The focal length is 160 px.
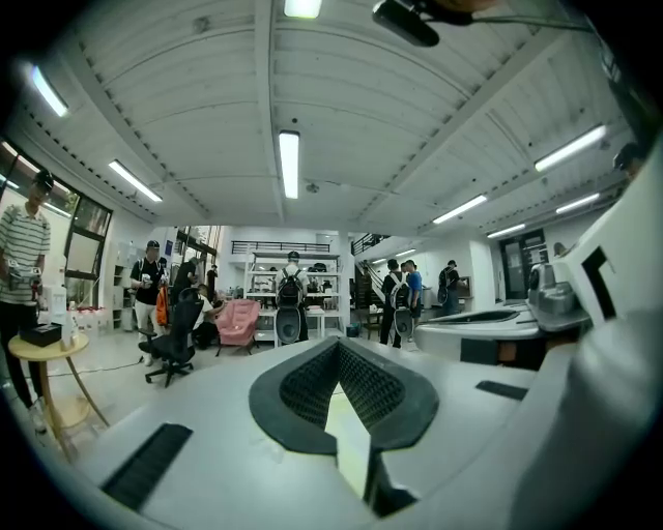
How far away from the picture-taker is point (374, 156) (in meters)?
1.829

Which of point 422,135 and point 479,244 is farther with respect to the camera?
point 479,244

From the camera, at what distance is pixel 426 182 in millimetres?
2258

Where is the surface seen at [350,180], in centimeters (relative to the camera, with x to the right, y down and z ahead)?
(25.5, -134.4, 235.1)

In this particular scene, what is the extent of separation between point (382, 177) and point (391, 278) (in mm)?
1625

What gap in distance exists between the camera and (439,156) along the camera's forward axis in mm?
1657

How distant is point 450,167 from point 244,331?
399.0cm

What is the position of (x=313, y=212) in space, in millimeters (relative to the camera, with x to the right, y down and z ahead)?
(-498, -1165, 3475)

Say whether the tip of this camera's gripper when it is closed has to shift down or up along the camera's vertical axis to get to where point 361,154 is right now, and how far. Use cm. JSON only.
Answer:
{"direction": "up", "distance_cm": 148.9}

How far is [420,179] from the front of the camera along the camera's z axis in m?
2.196

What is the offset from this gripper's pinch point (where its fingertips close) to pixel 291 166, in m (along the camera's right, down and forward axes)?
(-0.499, -1.155, 1.456)

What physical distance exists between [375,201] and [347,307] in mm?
2332

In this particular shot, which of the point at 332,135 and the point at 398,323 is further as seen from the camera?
the point at 398,323

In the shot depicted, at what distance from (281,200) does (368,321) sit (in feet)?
8.970

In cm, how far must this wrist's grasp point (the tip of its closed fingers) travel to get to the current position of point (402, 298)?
236.7

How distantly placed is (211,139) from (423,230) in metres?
5.011

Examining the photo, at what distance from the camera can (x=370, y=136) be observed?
1499 millimetres

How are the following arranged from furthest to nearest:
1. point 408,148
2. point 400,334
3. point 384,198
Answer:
point 384,198 → point 400,334 → point 408,148

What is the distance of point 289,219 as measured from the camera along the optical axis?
141.30 inches

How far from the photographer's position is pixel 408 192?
256.8 centimetres

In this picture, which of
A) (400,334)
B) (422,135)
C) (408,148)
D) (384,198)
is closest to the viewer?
(422,135)

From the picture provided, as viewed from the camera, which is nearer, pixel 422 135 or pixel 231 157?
pixel 422 135

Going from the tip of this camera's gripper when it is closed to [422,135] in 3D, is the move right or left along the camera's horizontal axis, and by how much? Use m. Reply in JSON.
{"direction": "right", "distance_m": 1.019}

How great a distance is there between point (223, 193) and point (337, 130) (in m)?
2.326

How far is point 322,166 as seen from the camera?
2.018 meters

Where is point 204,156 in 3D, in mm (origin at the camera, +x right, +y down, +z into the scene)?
(-1787, -1462, 1509)

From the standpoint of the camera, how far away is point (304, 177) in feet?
7.373
